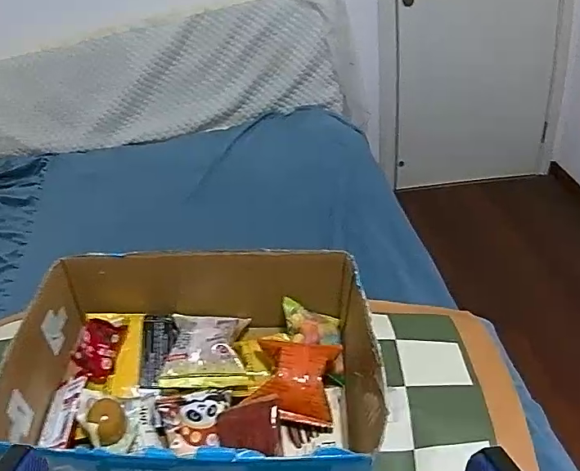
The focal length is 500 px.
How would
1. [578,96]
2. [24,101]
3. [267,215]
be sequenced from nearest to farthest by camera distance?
[267,215], [24,101], [578,96]

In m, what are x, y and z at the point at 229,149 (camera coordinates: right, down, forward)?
(-0.194, -0.284, 1.627)

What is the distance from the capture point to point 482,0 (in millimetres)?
1750

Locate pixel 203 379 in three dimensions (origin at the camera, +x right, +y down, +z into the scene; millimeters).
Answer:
(-84, 139, 470)

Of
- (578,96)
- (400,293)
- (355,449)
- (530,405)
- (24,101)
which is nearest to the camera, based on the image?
(355,449)

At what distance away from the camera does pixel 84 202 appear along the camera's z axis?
1460mm

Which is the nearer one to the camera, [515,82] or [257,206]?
[257,206]

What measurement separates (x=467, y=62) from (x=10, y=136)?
71.32 inches

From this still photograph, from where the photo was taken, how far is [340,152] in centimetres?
156.1

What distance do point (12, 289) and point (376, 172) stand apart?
107.9 centimetres

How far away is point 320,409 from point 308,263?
0.164 metres

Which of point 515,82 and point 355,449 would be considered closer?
point 355,449

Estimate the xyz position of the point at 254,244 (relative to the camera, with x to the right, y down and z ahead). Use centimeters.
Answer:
(-8.6, 2.1, 123.9)

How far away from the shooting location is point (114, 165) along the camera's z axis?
5.306ft

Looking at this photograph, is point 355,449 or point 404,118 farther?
point 404,118

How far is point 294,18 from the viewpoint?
164.7 centimetres

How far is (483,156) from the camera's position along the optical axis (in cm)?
220.9

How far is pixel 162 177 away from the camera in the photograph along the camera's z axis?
1.523m

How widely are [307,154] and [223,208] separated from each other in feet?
1.147

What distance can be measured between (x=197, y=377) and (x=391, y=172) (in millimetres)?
1841

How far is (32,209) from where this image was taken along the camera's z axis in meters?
1.452

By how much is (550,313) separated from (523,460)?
1358mm

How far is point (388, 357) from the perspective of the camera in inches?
21.59
